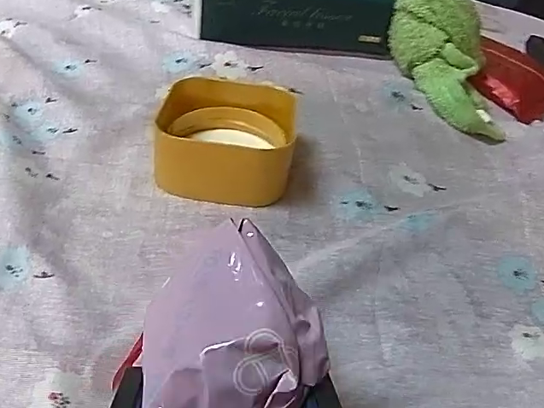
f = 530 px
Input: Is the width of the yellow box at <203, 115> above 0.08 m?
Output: No.
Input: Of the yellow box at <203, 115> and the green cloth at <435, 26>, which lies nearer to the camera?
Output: The yellow box.
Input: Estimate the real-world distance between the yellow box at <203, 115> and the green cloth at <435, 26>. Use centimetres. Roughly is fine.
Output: 19 cm.
